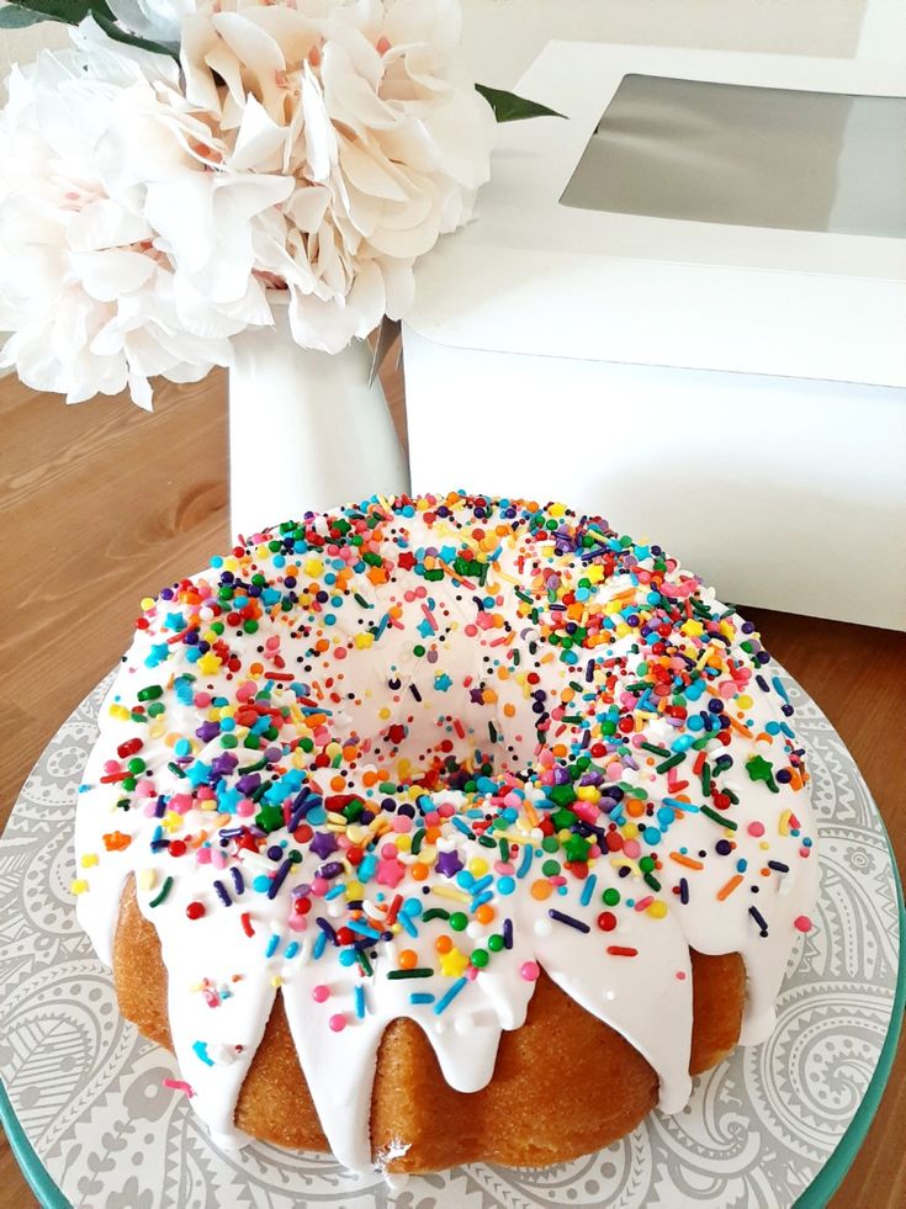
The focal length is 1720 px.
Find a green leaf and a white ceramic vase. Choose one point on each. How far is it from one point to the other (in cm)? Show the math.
Green leaf: at (513, 105), depth ≈ 80.5 cm
White ceramic vase: at (306, 429), depth ≈ 79.1 cm
Offset across the image ≈ 18.1 cm
Depth offset = 80.5 − 79.1 = 1.4 cm
Total distance = √(offset across the image² + depth offset²) = √(18.1² + 1.4²) = 18.2 cm
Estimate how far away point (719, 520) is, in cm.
81.8
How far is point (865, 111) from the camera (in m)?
0.887
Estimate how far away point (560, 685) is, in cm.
71.3
